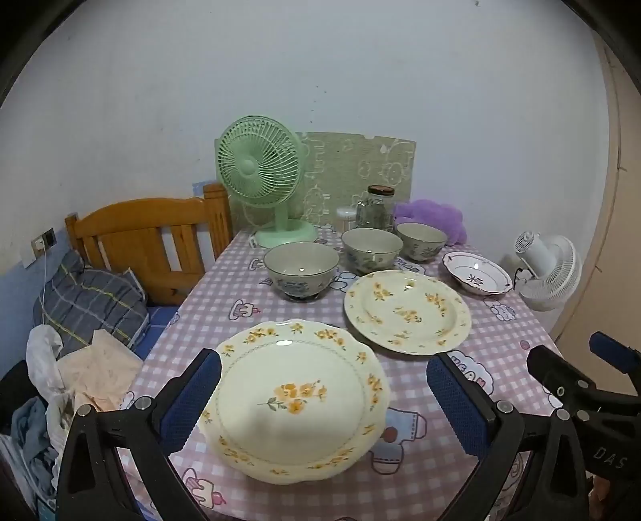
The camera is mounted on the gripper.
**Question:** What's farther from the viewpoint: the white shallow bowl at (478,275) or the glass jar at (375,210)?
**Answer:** glass jar

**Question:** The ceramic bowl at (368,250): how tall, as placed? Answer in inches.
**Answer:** 2.7

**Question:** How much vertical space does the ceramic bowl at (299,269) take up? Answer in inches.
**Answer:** 2.8

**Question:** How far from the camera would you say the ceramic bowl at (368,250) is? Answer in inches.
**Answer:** 20.5

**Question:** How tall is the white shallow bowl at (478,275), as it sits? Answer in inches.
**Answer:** 1.3

